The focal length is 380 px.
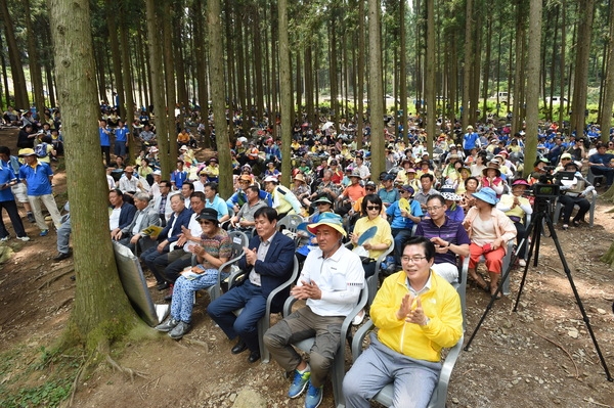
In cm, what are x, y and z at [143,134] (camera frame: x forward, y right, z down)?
(1908, -821, -350)

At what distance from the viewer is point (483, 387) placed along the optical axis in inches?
133

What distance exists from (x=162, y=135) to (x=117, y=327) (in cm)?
692

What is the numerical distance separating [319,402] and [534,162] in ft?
27.2

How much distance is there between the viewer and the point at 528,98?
8.70 meters

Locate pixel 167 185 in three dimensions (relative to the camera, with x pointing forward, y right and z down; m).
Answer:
(7.63, -2.81, -0.37)

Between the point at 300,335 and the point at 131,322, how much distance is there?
7.31 ft

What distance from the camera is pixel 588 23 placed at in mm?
13805

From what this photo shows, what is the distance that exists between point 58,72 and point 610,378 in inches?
234

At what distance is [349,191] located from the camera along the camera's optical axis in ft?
27.1

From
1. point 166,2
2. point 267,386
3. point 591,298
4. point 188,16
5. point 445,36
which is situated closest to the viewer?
point 267,386

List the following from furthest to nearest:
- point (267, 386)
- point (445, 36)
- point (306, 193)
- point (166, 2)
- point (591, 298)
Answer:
point (445, 36), point (166, 2), point (306, 193), point (591, 298), point (267, 386)

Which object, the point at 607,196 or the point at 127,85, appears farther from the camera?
the point at 127,85

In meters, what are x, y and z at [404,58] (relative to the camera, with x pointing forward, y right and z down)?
(16.73, 4.31, -6.41)

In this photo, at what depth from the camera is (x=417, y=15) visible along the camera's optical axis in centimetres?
3244

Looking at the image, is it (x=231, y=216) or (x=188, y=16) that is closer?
(x=231, y=216)

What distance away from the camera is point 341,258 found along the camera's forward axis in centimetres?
340

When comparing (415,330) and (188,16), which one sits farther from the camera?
(188,16)

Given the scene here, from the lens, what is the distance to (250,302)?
3.86 meters

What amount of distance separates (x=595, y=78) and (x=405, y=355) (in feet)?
207

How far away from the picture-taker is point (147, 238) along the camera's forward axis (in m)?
6.36

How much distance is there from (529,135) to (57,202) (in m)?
12.9

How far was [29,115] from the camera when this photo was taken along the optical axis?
62.7ft
